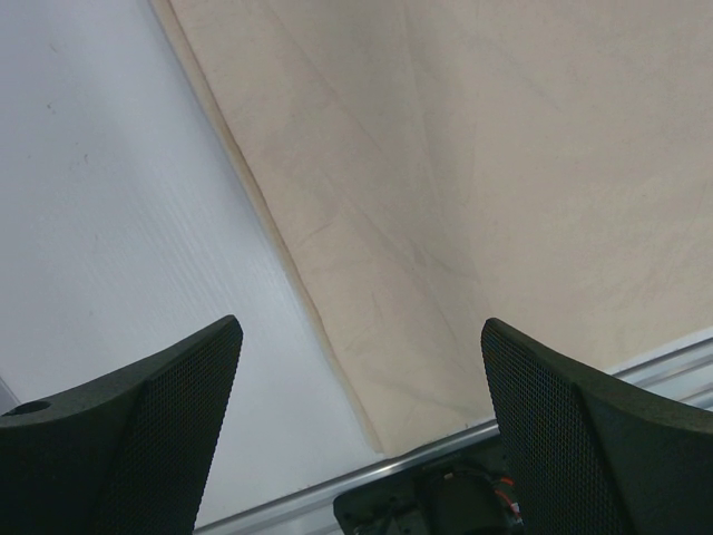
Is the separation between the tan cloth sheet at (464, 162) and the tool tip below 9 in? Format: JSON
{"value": true}
